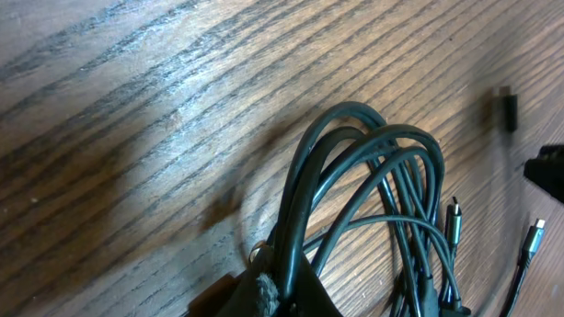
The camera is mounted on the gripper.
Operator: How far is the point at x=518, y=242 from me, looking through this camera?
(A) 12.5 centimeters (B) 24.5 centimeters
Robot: B
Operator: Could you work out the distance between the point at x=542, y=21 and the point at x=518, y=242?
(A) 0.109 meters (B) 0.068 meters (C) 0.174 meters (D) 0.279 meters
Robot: C
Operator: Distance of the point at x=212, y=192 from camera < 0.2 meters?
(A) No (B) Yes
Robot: B
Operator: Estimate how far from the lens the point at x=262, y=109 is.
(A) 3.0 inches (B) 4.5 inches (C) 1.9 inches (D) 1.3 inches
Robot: B
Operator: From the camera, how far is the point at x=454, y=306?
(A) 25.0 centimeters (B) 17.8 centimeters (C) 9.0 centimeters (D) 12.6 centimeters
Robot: B
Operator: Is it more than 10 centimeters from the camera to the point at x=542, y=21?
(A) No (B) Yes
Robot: B
